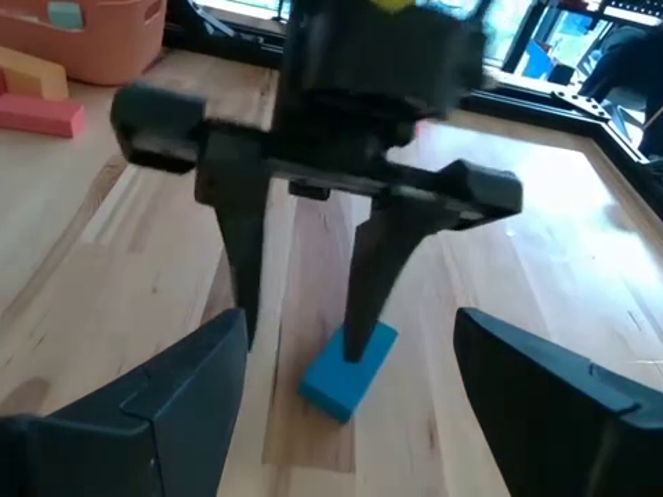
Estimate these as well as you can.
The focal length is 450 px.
**Pick whichever of the blue block at (337,380) and the orange bin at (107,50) is closer to the fingertips.**
The blue block.

